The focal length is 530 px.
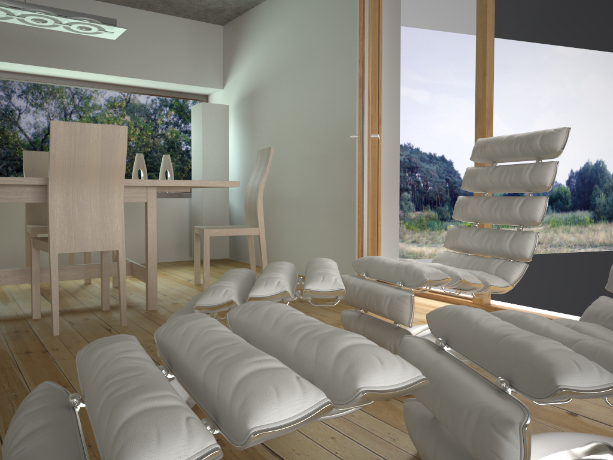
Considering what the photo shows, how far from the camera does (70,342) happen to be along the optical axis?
94.6 inches

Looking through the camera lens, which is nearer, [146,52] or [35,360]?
[35,360]

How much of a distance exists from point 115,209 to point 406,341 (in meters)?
1.86

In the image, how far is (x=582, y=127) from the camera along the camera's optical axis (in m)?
2.63

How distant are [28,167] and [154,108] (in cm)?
175

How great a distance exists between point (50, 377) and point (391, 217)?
2.70 metres

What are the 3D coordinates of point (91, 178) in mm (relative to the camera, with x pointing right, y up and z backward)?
(-1063, 178, -2628)

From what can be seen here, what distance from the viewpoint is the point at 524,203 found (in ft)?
7.55

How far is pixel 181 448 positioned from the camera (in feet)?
2.08

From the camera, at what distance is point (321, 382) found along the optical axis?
32.7 inches

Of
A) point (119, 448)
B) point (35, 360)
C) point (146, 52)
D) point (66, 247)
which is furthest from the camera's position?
point (146, 52)

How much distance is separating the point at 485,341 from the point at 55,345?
77.3 inches

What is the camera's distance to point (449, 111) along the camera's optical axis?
740 inches

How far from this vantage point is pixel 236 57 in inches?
210

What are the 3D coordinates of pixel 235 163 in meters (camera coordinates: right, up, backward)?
(-0.72, 0.51, -5.41)

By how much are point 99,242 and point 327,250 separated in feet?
6.28

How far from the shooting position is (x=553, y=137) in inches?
90.6

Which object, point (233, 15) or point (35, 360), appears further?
point (233, 15)

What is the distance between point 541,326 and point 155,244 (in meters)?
2.33

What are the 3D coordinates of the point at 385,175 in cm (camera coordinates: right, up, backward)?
(59, 29, -400)

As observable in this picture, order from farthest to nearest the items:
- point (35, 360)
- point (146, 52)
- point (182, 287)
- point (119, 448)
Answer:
point (146, 52), point (182, 287), point (35, 360), point (119, 448)

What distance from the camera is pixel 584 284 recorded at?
2.64m

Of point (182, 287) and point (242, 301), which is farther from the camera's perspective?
point (182, 287)
